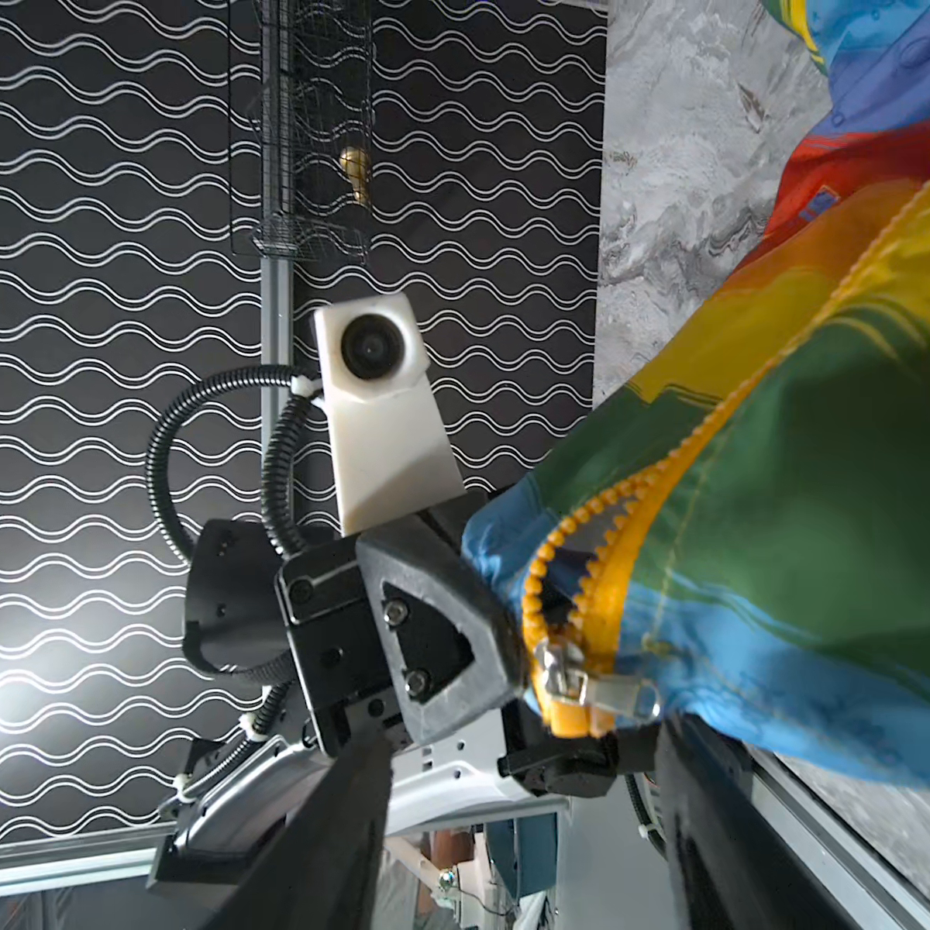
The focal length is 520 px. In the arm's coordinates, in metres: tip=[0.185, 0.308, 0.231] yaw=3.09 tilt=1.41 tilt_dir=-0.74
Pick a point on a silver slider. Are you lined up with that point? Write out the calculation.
Silver slider: pixel (563, 672)
Where the gripper would land if lowered straight down: right of the picture
Error right in the picture ≈ -0.005 m
Error up in the picture ≈ 0.012 m
Picture right, in the arm's axes = (cos(yaw), sin(yaw)) = (cos(3.09), sin(3.09)) = (-0.999, 0.052)
Picture up, in the arm's axes = (-sin(yaw), cos(yaw)) = (-0.052, -0.999)
Move = error right × picture right + error up × picture up = -0.005 × (-0.999, 0.052) + 0.012 × (-0.052, -0.999) = (0.004, -0.012) m
Goal = tip + move = (0.185, 0.308) + (0.004, -0.012) = (0.189, 0.296) m
Length of the move = √(0.004² + (-0.012)²) = 0.013 m
Lined up (within 0.02 m)? 0.013 < 0.02, so yes
